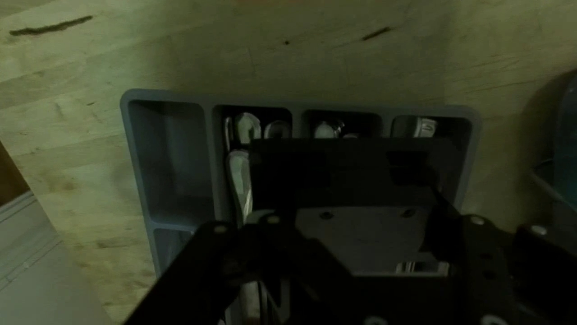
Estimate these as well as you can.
pixel [487, 188] z distance from camera (cm): 28
shallower of pixel [70, 190] and pixel [524, 101]: pixel [524, 101]
distance from camera to pixel [227, 206] (cm): 29
camera-to-pixel [482, 281] distance (cm): 8
depth gap pixel [204, 44] vs pixel [286, 103] (cm): 4
spatial distance pixel [286, 103] to pixel [482, 281] (cm): 17
